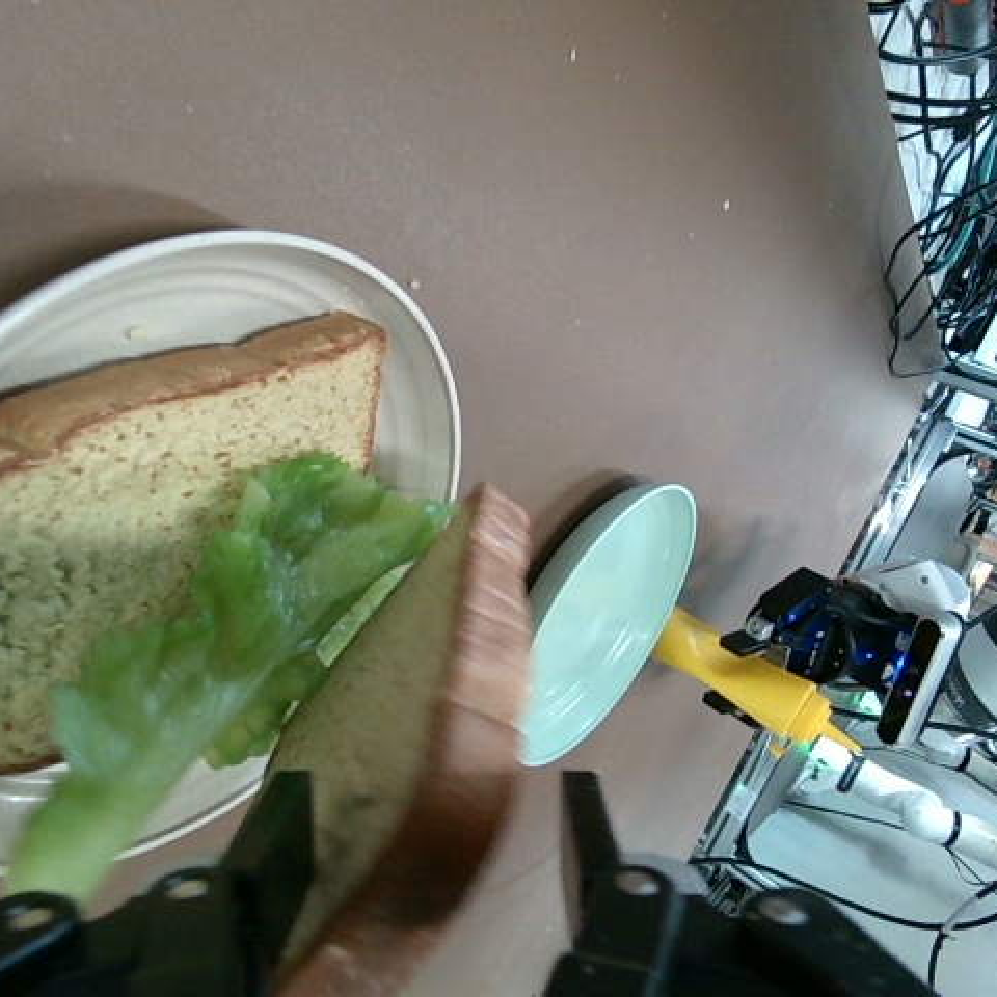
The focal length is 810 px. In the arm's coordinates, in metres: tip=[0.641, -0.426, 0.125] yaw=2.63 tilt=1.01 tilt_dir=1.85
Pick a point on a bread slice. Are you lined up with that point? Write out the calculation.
Bread slice: pixel (44, 528)
Going straight down, the gripper lands at: (355, 744)
Gap right in the picture ≈ -0.019 m
Gap up in the picture ≈ 0.032 m
Picture right, in the arm's axes = (cos(yaw), sin(yaw)) = (cos(2.63), sin(2.63)) = (-0.872, 0.490)
Picture up, in the arm's axes = (-sin(yaw), cos(yaw)) = (-0.490, -0.872)
Move = gap right * picture right + gap up * picture up = -0.019 * (-0.872, 0.490) + 0.032 * (-0.490, -0.872) = (0.001, -0.037) m
New position = tip + move = (0.641, -0.426) + (0.001, -0.037) = (0.642, -0.463) m
Length of the move = sqrt(0.001^2 + (-0.037)^2) = 0.037 m
Lined up (within 0.02 m)? 0.037 >= 0.02, so no
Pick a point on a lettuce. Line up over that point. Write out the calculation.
Lettuce: pixel (204, 680)
Going straight down, the gripper lands at: (355, 744)
Gap right in the picture ≈ -0.008 m
Gap up in the picture ≈ -0.014 m (measured parallel to the ground, though from here the point appears above the landing spot)
Picture right, in the arm's axes = (cos(yaw), sin(yaw)) = (cos(2.63), sin(2.63)) = (-0.872, 0.490)
Picture up, in the arm's axes = (-sin(yaw), cos(yaw)) = (-0.490, -0.872)
Move = gap right * picture right + gap up * picture up = -0.008 * (-0.872, 0.490) + (-0.014) * (-0.490, -0.872) = (0.014, 0.008) m
New position = tip + move = (0.641, -0.426) + (0.014, 0.008) = (0.655, -0.418) m
Length of the move = sqrt(0.014^2 + 0.008^2) = 0.016 m
Lined up before the move (within 0.02 m)? 0.016 < 0.02, so yes
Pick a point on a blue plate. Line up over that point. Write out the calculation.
Blue plate: pixel (607, 590)
Going straight down, the gripper lands at: (355, 744)
Gap right in the picture ≈ 0.269 m
Gap up in the picture ≈ -0.244 m (measured parallel to the ground, though from here the point appears above the landing spot)
Picture right, in the arm's axes = (cos(yaw), sin(yaw)) = (cos(2.63), sin(2.63)) = (-0.872, 0.490)
Picture up, in the arm's axes = (-sin(yaw), cos(yaw)) = (-0.490, -0.872)
Move = gap right * picture right + gap up * picture up = 0.269 * (-0.872, 0.490) + (-0.244) * (-0.490, -0.872) = (-0.115, 0.345) m
New position = tip + move = (0.641, -0.426) + (-0.115, 0.345) = (0.526, -0.081) m
Length of the move = sqrt((-0.115)^2 + 0.345^2) = 0.364 m
Lined up before the move (within 0.02 m)? 0.364 >= 0.02, so no
